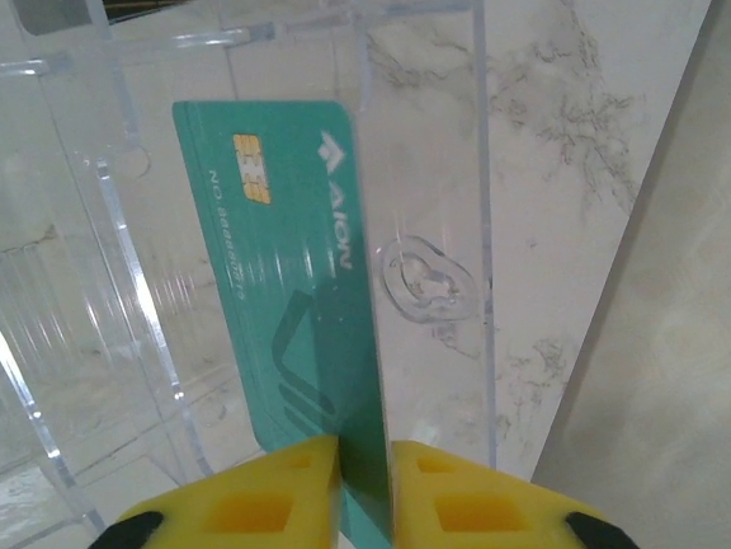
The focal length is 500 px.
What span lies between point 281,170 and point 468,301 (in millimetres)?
191

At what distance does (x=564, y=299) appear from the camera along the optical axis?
31.2cm

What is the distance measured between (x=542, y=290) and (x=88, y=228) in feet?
0.792

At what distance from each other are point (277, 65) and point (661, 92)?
0.940 feet

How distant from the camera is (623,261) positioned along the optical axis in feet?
1.283

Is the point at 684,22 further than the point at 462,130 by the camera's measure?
Yes

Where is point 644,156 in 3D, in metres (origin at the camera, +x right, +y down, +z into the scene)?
(0.187, -0.079, 0.334)

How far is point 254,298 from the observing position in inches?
3.87

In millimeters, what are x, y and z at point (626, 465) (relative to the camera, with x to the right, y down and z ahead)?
(188, 138, 359)

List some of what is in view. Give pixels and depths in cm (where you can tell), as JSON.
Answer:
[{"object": "clear acrylic rack", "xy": [109, 215]}, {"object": "teal credit card", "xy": [293, 280], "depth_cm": 8.2}]

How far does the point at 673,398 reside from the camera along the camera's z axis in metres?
0.348

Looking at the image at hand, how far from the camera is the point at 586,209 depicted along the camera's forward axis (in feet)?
0.993

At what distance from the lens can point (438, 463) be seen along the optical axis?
0.079 metres

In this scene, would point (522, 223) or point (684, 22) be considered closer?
point (522, 223)

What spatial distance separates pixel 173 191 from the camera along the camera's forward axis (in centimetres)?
14.7

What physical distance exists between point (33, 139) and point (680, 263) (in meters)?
0.395

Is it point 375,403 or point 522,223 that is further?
point 522,223

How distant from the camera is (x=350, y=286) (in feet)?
0.228
